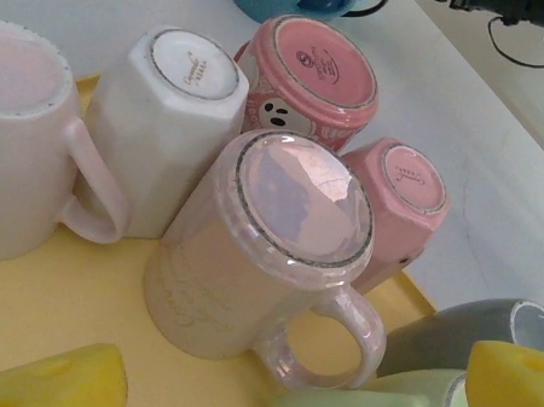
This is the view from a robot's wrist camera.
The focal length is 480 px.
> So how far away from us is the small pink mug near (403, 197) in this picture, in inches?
~10.1 inches
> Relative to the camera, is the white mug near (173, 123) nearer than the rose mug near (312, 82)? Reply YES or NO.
YES
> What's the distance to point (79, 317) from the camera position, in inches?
~10.0 inches
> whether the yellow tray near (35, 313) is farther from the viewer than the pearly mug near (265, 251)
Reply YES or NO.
YES
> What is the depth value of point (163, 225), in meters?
~0.284 meters
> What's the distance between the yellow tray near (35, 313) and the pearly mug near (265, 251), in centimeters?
~13.4 centimeters
